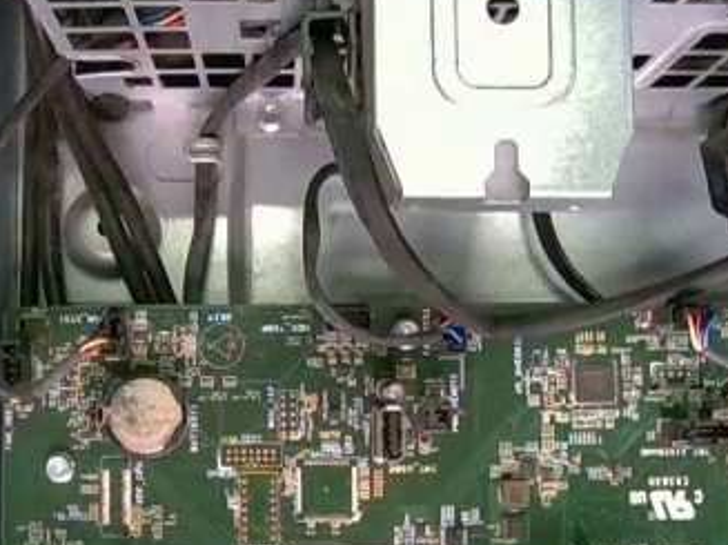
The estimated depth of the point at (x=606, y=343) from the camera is 24.8cm.
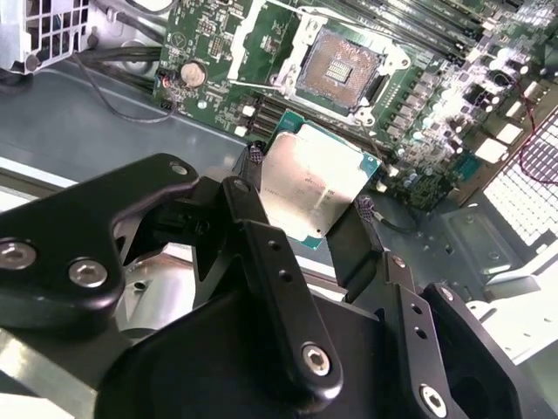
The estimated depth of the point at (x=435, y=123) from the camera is 31.6cm.
